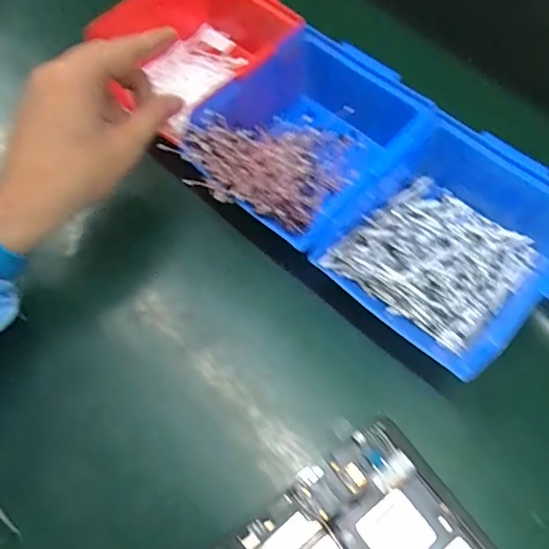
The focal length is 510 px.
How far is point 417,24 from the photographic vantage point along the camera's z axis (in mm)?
889

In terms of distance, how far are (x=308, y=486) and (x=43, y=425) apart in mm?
171

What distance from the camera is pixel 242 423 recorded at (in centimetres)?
32.3

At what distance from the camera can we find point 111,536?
297 millimetres

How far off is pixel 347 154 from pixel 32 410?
287 millimetres

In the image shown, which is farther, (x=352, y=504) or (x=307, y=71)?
(x=307, y=71)

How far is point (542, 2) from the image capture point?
86.6 centimetres

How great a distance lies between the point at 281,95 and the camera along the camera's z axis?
41.1 centimetres

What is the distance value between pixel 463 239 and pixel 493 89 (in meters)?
0.754

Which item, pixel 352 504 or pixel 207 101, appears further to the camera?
pixel 207 101

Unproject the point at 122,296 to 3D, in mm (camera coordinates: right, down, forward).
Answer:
(-111, 16, 373)

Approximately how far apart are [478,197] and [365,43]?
615 mm

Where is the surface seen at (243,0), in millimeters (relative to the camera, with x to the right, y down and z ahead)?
(-27, -239, 447)

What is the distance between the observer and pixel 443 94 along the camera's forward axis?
3.228ft

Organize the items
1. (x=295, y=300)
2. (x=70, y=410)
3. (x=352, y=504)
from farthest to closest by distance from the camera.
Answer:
(x=295, y=300) → (x=70, y=410) → (x=352, y=504)

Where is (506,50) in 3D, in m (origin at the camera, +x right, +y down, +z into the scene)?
(0.421, -0.406, 0.930)

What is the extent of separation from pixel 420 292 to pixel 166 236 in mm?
190

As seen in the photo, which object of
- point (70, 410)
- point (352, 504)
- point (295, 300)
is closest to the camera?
point (352, 504)

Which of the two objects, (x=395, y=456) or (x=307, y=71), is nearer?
(x=395, y=456)

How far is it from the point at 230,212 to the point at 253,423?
15.1 centimetres

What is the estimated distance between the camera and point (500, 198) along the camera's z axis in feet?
1.226

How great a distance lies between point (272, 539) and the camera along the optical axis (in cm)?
27.4

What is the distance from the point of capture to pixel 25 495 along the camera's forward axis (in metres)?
0.303
